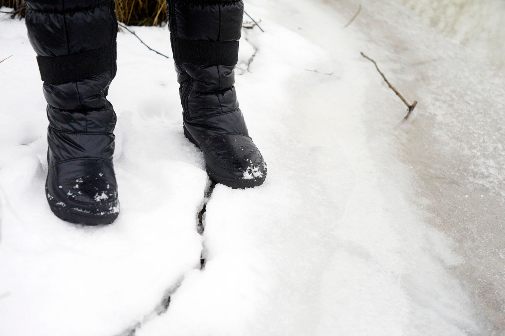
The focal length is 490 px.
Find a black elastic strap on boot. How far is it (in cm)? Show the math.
Position in the image: (76, 65)
Endpoints: (41, 71), (113, 59)
Size in pixels = sqrt((113 - 41)^2 + (71 - 59)^2) = 73 px
Real size: about 10.8 cm
Depth = focal length * real size / size in pixels = 490 * 10.8 / 73 = 72.5 cm
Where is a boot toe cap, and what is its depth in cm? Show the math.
Position in the image: (84, 191)
Endpoints: (48, 176), (118, 205)
Size in pixels = sqrt((118 - 48)^2 + (205 - 176)^2) = 76 px
Real size: about 11.2 cm
Depth = focal length * real size / size in pixels = 490 * 11.2 / 76 = 72.2 cm
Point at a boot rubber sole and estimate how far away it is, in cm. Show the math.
Position in the image: (79, 215)
Endpoints: (49, 206), (111, 223)
Size in pixels = sqrt((111 - 49)^2 + (223 - 206)^2) = 64 px
Real size: about 9.3 cm
Depth = focal length * real size / size in pixels = 490 * 9.3 / 64 = 71.2 cm
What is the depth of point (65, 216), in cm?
71.2
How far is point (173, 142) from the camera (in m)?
0.933
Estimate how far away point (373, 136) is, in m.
1.059
